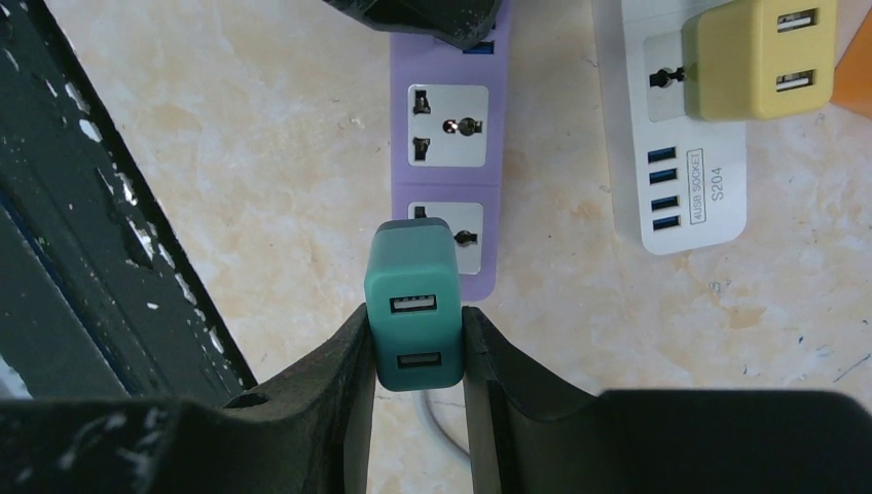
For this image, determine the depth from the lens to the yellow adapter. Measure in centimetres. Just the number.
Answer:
14
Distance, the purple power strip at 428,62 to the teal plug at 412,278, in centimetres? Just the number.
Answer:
11
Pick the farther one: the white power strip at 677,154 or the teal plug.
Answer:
white power strip
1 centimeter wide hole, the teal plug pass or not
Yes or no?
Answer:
No
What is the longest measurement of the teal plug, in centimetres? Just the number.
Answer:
5
